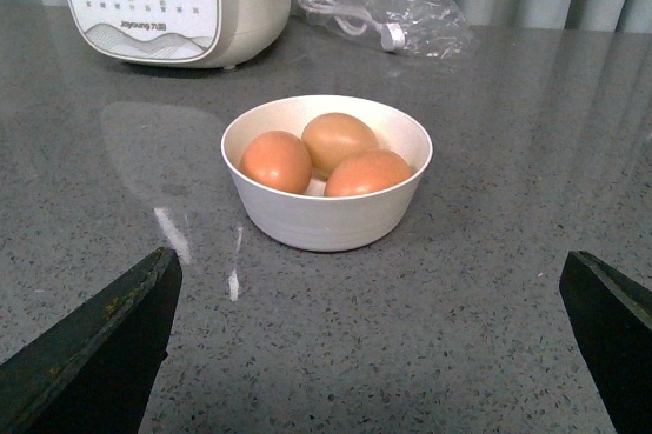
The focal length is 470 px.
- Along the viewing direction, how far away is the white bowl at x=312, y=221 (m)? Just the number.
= 0.234
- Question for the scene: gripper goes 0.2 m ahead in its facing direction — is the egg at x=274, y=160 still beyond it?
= no
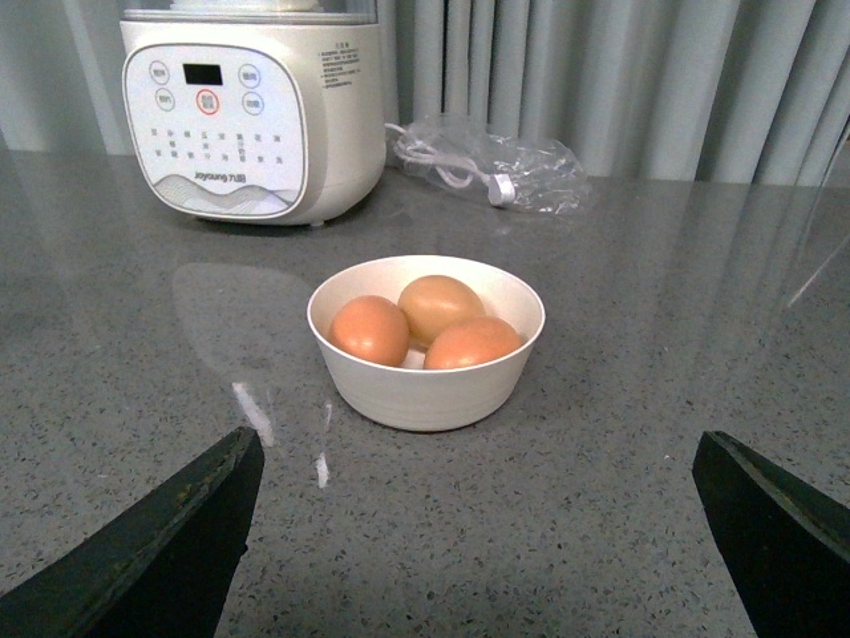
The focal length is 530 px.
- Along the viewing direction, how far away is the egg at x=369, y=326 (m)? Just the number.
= 0.268
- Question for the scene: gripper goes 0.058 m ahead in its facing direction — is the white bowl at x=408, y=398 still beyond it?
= yes
